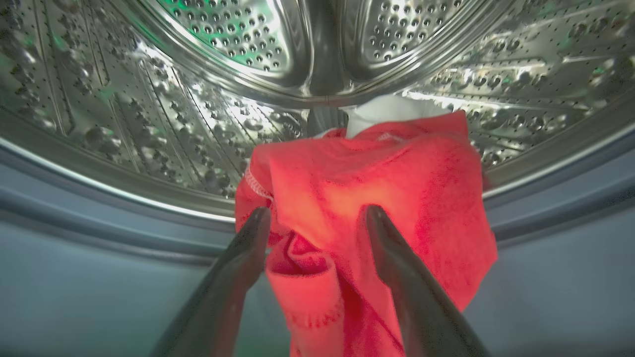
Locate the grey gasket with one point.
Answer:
[99, 208]

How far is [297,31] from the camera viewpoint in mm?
319

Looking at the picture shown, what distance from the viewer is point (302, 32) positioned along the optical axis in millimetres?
319

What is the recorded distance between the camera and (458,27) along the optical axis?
0.300 meters

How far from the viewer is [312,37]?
325 mm

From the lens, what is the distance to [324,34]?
325 mm

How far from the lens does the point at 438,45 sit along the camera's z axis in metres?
0.320
